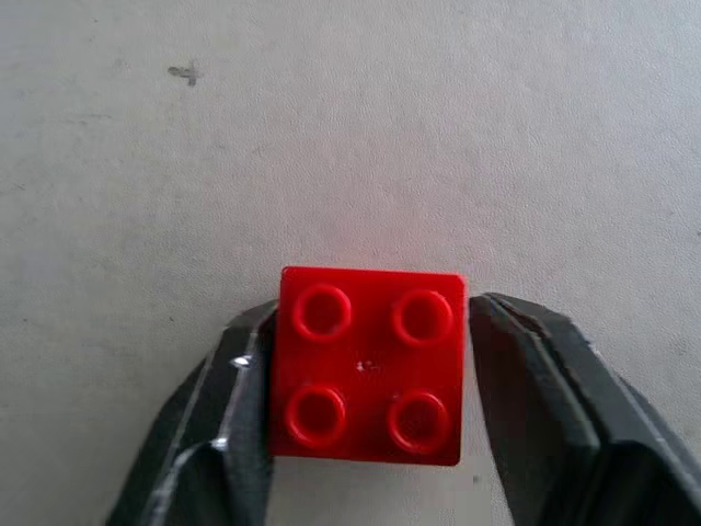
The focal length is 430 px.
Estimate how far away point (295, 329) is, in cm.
7.7
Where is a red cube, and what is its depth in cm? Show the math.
Pixel: (366, 375)
Endpoints: (272, 360), (463, 370)
Size in the image = √((463 - 272)² + (370 - 360)²) = 191 px
True size ≈ 3.4 cm
Distance = focal length · true size / size in the image = 430 · 3.4 / 191 = 7.7 cm
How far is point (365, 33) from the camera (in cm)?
12.0
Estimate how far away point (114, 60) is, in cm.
12.0
